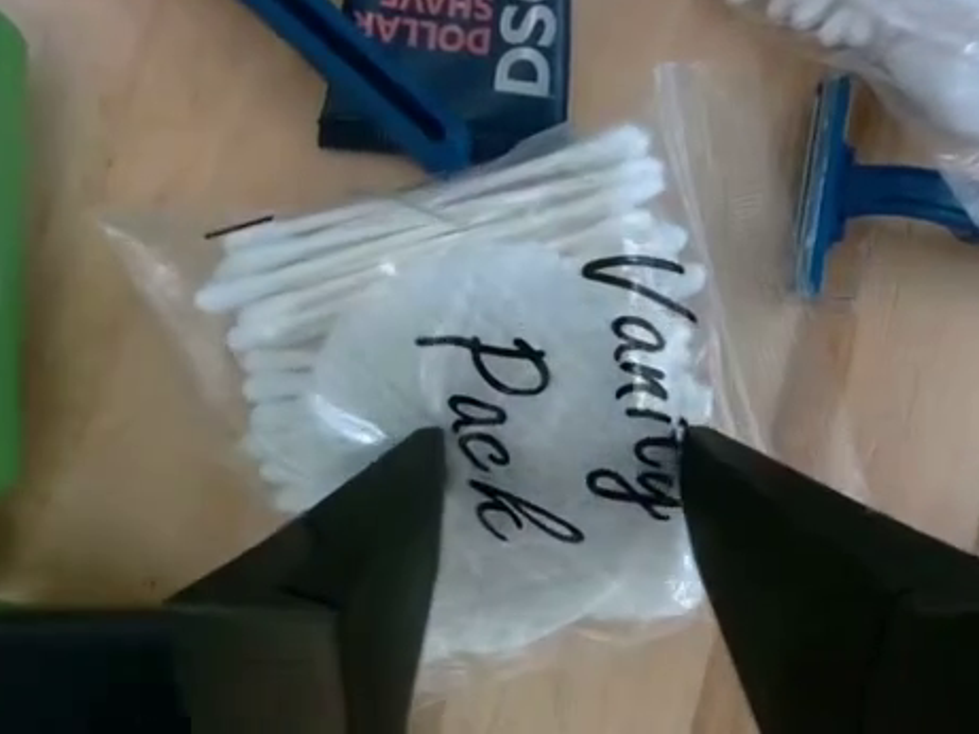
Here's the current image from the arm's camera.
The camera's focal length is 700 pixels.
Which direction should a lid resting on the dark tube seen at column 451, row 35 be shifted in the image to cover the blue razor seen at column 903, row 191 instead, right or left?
right
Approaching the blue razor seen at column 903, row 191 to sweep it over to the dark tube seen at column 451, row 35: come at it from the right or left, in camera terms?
right
